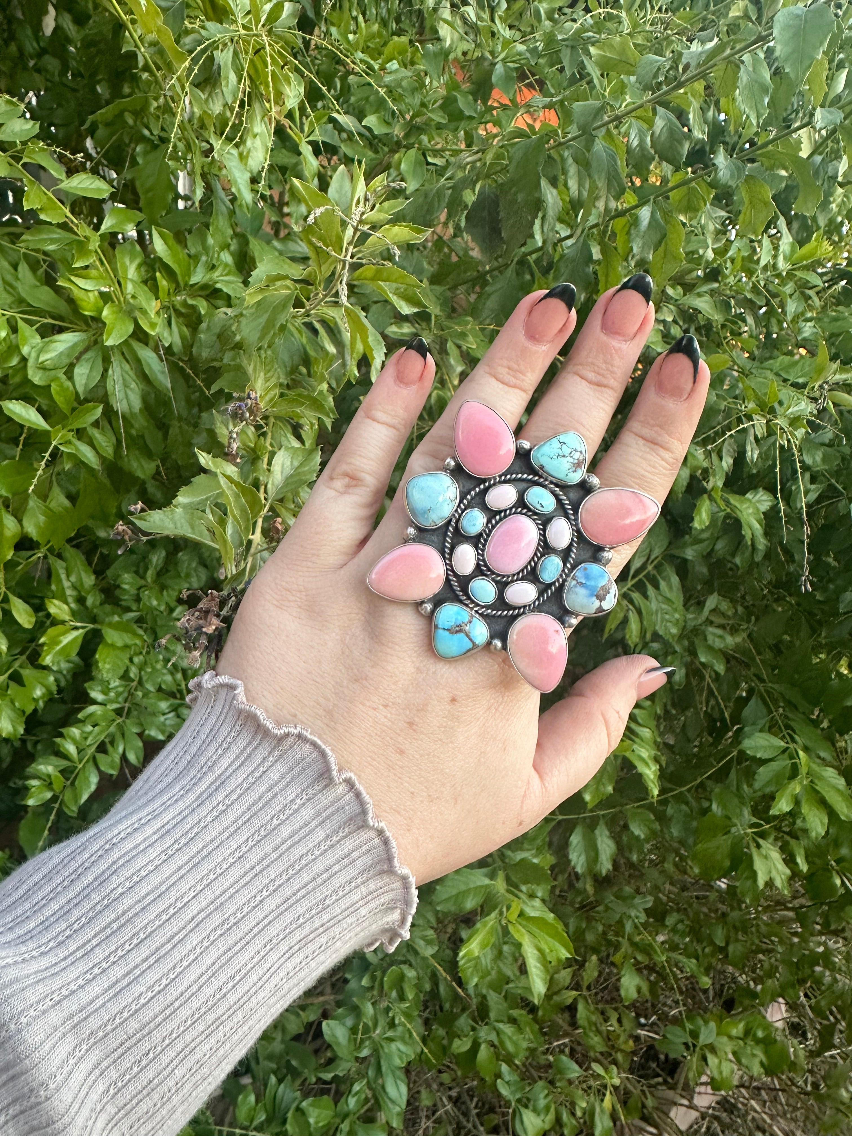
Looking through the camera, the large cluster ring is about 0.253 m away.
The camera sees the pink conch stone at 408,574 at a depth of 0.253 m.
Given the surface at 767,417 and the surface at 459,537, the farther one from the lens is the surface at 767,417.
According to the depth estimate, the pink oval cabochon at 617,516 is 0.257 m from the camera.
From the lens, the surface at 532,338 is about 0.268 m away.
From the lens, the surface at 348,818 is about 0.250 m away.
